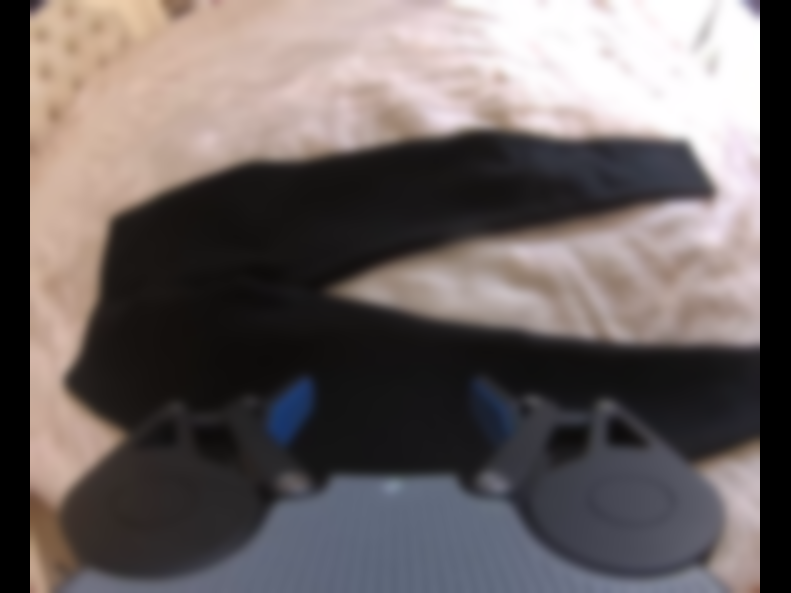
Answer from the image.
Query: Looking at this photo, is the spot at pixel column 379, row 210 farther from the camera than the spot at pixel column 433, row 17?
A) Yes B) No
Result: B)
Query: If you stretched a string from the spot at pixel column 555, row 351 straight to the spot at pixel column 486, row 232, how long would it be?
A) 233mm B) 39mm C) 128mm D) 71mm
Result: C)
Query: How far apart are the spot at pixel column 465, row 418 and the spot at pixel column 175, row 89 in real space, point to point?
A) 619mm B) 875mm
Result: B)
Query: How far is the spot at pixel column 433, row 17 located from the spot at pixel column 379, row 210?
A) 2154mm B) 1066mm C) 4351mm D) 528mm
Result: D)
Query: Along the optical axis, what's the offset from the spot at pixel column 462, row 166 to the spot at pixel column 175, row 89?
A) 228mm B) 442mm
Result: A)
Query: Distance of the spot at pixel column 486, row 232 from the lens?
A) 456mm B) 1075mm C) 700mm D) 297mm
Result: D)
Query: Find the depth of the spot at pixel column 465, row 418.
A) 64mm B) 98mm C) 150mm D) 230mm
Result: D)
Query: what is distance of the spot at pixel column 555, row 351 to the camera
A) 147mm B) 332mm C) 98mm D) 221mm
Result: D)
